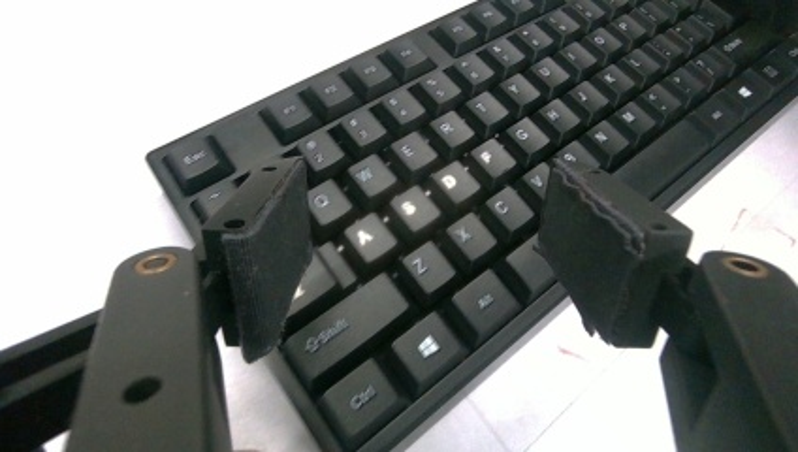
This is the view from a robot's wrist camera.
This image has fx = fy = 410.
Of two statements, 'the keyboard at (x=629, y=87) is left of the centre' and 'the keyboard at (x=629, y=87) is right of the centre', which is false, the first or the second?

The first.

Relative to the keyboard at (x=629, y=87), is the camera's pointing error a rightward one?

No.

